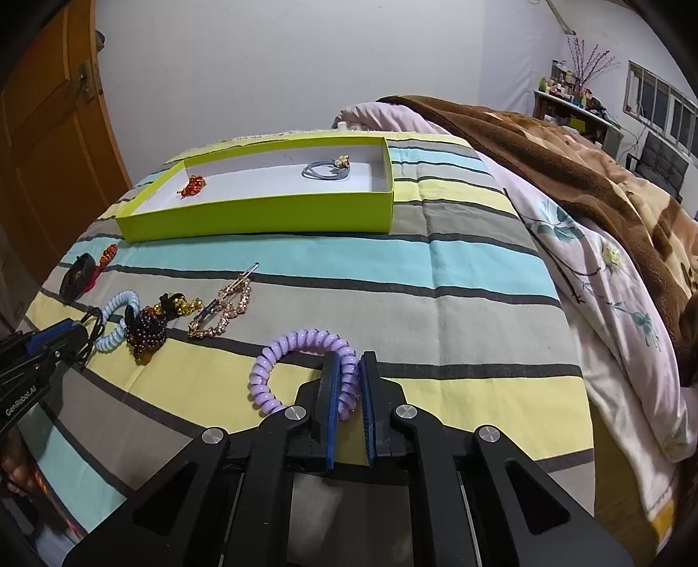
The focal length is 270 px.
How much farther from the viewer is pixel x=237, y=125 than pixel x=171, y=235?
A) 26.9 cm B) 56.4 cm C) 81.8 cm D) 38.9 cm
C

How far away from the viewer does pixel x=449, y=354 sit?
A) 12.6 cm B) 25.9 cm C) 53.0 cm D) 108.7 cm
A

Along the viewing direction, how far away is pixel x=321, y=380?
A) 9.6 cm B) 1.1 cm C) 2.3 cm D) 4.7 cm
A

Is pixel x=544, y=151 nearer than 20 cm to the camera or not?
A) No B) Yes
A

distance from camera to pixel x=335, y=319?
A) 23.6 cm B) 14.5 cm C) 8.9 cm
B

Work out how far pixel x=139, y=394 is from the camera's viewpoint.
A) 23.5 cm B) 11.3 cm C) 48.8 cm
B

